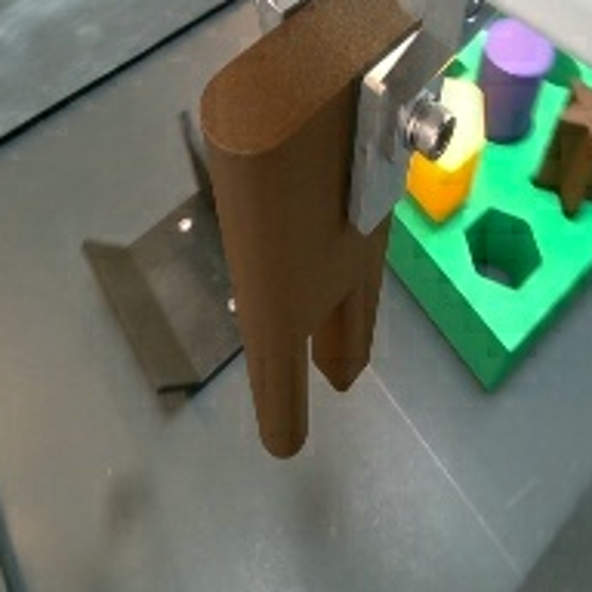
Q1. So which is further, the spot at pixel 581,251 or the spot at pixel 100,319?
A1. the spot at pixel 100,319

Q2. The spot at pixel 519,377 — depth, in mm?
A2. 346 mm

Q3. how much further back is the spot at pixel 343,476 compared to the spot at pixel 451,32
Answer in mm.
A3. 221 mm

